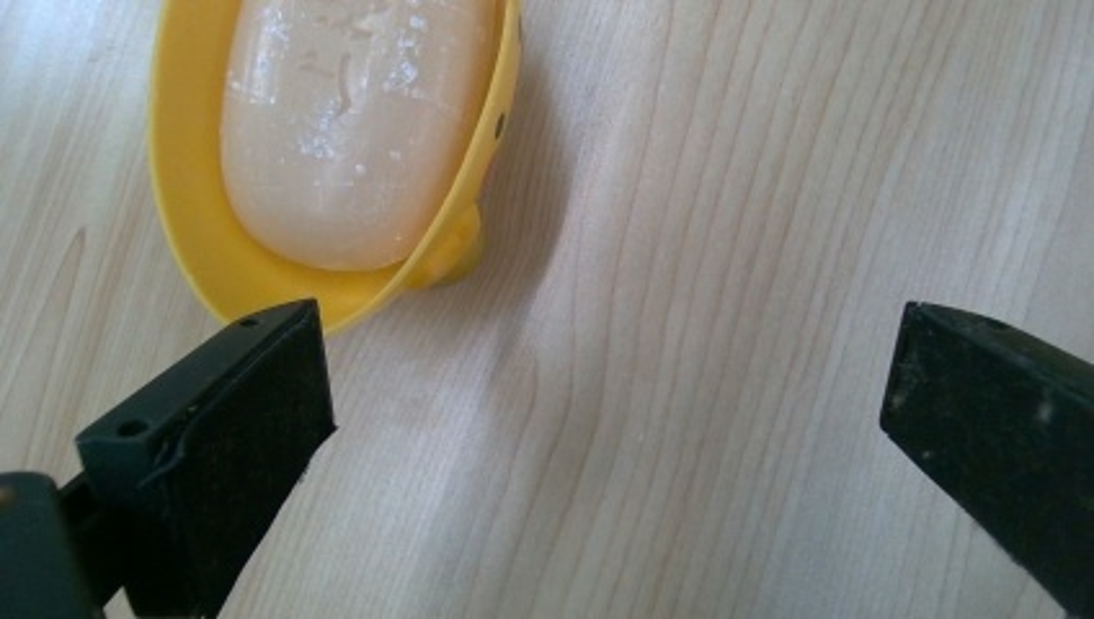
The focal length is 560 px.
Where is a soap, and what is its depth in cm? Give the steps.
Location: (359, 73)
Opposite edges: (220, 135), (470, 135)
Span in pixels = 470 - 220 = 250 px
Physical span ~ 5.6 cm
Distance from the camera = focal length * physical span / span in pixels = 560 * 5.6 / 250 = 12.5 cm
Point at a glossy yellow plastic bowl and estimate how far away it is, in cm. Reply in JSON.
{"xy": [243, 279], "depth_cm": 12.0}
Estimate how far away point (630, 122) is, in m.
0.16
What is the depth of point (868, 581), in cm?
14.5
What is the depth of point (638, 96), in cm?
16.0
